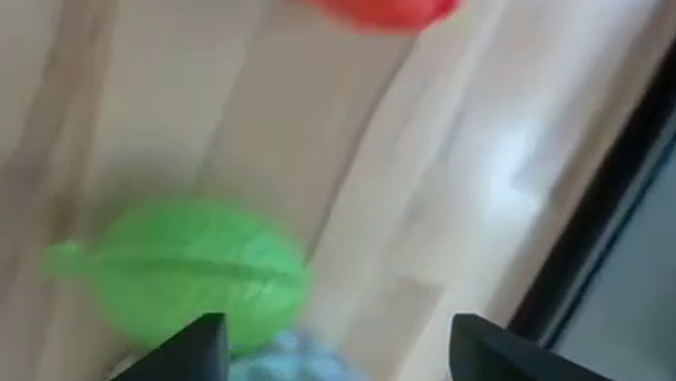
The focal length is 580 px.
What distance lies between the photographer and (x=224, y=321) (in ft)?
0.323

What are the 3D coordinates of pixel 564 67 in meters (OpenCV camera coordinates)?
(0.097, -0.053, 0.261)

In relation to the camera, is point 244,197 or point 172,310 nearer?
point 172,310

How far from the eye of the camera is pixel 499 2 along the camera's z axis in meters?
0.233

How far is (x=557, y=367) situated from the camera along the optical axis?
8.2cm

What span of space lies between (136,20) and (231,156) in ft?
0.175

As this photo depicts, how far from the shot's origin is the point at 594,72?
0.890 ft

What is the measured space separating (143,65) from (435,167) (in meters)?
0.125

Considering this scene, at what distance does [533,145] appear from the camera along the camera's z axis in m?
0.270

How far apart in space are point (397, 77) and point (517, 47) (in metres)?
0.057

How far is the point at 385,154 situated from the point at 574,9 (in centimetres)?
10.1

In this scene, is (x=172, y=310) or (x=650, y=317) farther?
(x=650, y=317)

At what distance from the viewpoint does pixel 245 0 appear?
0.187 metres

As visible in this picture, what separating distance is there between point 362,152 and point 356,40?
4.2 cm

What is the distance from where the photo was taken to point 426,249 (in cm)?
26.1

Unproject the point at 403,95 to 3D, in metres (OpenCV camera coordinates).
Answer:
(0.024, -0.036, 0.227)

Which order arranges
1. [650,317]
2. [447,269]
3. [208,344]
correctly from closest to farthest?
1. [208,344]
2. [447,269]
3. [650,317]

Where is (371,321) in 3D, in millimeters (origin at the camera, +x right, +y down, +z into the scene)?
(15, 59, 261)

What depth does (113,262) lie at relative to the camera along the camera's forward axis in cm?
16.2

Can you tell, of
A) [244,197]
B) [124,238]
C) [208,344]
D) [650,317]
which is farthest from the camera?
[650,317]

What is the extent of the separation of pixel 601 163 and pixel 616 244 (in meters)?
0.040

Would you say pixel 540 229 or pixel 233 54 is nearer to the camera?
pixel 233 54

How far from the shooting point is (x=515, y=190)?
0.274 meters
